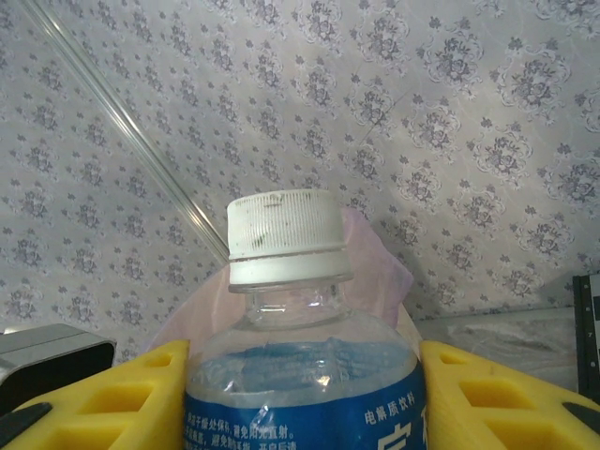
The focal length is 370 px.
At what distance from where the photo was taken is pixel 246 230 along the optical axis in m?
0.089

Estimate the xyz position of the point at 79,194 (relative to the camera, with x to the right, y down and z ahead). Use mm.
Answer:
(-424, -59, 694)

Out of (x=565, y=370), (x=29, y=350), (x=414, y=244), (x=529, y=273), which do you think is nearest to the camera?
(x=29, y=350)

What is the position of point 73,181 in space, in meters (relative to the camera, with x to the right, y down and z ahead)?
(-0.435, -0.084, 0.694)

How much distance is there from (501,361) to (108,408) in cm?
52.8

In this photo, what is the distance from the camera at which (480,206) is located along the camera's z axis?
496 mm

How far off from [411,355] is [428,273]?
558 mm

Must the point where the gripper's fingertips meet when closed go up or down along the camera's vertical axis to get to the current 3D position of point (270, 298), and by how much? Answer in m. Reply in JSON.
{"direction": "up", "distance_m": 0.018}

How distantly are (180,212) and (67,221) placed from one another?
0.221 m

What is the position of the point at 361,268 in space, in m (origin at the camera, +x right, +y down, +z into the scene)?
(0.049, 0.035, 0.301)

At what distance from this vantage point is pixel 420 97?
0.458 m

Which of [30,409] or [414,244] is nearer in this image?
[30,409]

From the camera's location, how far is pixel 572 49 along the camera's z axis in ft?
1.179

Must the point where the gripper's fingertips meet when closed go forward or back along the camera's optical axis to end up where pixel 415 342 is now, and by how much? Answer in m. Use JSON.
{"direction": "forward", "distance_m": 0.251}

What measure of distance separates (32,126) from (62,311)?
1.146 ft

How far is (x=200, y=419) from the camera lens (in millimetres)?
72

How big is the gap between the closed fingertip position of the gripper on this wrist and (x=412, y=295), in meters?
0.598

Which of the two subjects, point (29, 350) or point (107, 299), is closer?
point (29, 350)

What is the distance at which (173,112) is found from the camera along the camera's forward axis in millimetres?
709

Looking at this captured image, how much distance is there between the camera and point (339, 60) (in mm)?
486

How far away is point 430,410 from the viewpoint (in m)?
0.083

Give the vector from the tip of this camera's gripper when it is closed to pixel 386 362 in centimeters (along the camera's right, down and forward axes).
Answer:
(1.7, -0.7, -1.7)

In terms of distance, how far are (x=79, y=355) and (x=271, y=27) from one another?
1.653 feet

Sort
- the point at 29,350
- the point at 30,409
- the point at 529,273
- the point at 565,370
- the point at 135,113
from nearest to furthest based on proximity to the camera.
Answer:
the point at 30,409 → the point at 29,350 → the point at 565,370 → the point at 529,273 → the point at 135,113

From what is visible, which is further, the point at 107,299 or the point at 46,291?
the point at 107,299

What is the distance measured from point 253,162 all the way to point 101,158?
0.326 meters

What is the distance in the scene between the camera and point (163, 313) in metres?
0.737
